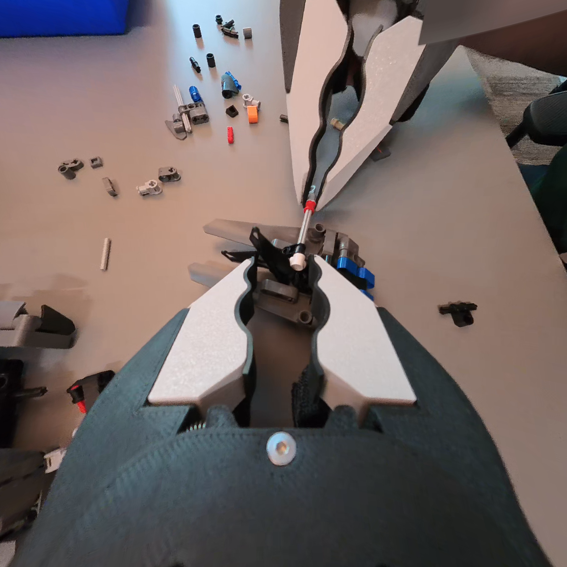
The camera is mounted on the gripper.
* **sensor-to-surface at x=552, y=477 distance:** 0.13 meters
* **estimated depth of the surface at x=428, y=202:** 0.19 meters
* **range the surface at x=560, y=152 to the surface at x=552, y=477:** 0.26 meters
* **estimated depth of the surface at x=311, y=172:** 0.15 meters
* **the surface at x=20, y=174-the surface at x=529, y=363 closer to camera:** The surface at x=529, y=363
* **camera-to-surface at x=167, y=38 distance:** 0.24 meters
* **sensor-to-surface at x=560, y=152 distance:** 0.21 meters
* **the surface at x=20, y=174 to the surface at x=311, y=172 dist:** 0.23 meters
